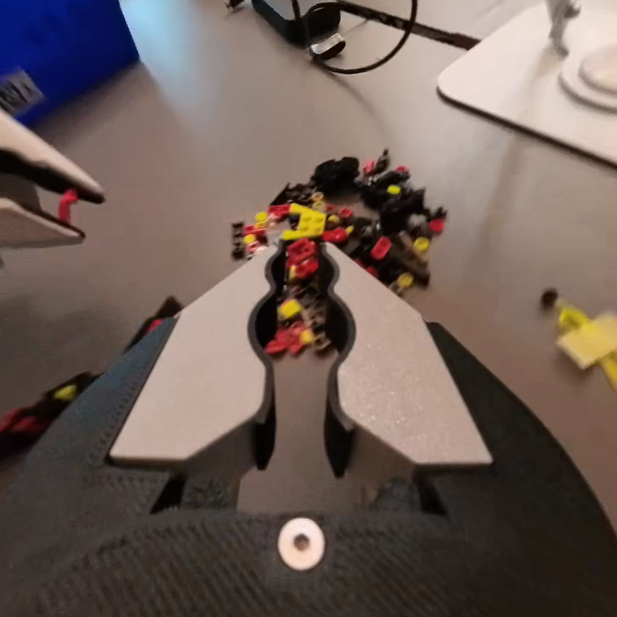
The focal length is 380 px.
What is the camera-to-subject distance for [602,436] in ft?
0.556

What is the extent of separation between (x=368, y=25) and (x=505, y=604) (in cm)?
45.8

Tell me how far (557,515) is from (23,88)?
1.602 feet

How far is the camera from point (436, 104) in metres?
0.292

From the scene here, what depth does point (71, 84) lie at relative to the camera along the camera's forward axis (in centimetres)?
37.3

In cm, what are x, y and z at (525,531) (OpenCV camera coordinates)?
(3.1, 3.1, 5.8)

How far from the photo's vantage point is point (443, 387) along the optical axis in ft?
0.258

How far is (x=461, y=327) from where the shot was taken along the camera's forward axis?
202 mm

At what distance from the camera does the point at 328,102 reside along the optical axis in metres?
0.315

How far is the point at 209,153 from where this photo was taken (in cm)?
30.6

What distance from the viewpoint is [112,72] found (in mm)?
395

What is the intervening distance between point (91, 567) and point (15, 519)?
0.058ft

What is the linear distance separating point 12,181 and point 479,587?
223mm

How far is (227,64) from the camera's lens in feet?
1.223

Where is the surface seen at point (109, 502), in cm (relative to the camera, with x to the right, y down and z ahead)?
(-3.0, 2.9, 6.0)

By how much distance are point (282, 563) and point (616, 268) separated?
0.763 feet

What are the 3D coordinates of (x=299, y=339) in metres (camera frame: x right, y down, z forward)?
(-0.004, 0.015, 0.209)

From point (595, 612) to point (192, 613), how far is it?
0.160ft
